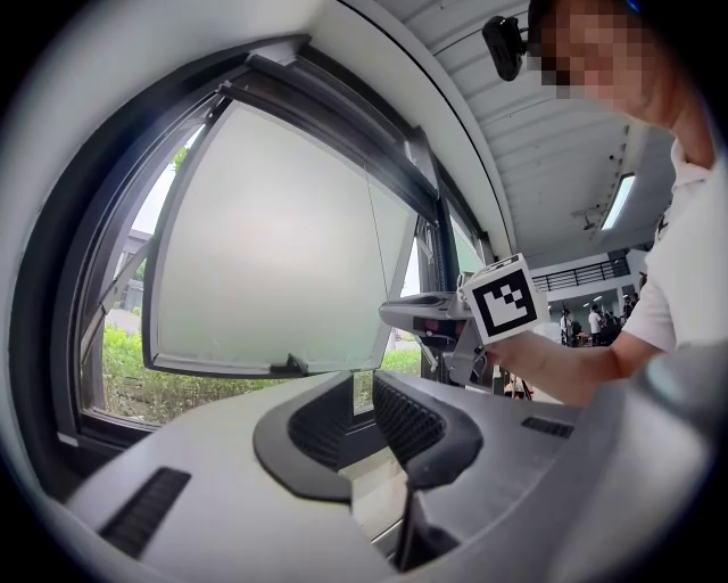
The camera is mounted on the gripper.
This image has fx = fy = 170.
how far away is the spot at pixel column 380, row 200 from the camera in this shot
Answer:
~25.3 in
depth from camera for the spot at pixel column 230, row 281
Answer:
~15.0 in
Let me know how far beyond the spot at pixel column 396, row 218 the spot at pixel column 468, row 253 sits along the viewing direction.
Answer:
~22.0 in
